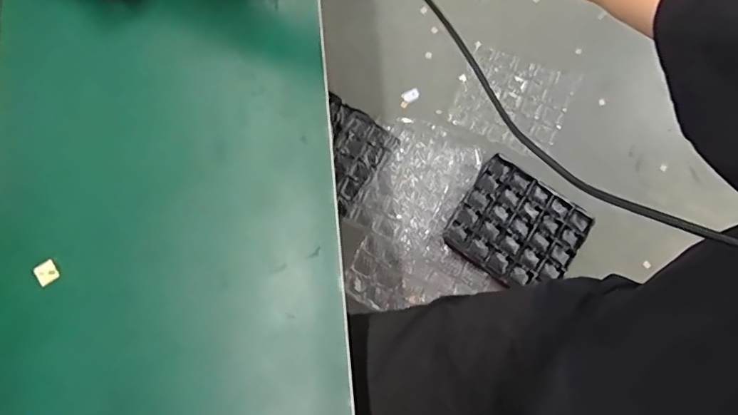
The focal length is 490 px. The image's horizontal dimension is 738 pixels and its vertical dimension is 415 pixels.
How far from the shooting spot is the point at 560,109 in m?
1.196

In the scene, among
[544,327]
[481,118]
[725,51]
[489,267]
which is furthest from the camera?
[481,118]

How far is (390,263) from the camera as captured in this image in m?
1.114

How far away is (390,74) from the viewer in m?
1.230

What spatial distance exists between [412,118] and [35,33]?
0.852 m

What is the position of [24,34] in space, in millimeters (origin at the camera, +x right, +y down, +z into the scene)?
(-311, -156, 446)

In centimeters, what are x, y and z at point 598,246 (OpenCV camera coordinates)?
(52.1, 8.8, 111.9)

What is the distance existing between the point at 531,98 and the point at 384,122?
1.217ft

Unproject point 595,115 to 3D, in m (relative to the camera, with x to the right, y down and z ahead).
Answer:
(0.558, -0.225, 1.213)

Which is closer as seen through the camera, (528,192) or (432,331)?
(432,331)

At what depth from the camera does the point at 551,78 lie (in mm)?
1221

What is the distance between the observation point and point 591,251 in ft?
3.671

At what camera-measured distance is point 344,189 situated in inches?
44.22

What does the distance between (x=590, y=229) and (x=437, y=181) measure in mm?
367

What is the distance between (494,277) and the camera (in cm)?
110.2

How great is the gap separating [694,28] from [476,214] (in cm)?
87.3

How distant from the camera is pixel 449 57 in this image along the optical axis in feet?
4.105

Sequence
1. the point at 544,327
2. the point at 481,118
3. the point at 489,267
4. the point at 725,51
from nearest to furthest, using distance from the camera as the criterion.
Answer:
the point at 725,51, the point at 544,327, the point at 489,267, the point at 481,118

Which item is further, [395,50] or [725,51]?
[395,50]

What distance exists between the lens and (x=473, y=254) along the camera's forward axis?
1092mm

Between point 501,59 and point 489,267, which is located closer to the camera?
point 489,267

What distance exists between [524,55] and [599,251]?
0.511m

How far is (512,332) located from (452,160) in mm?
706
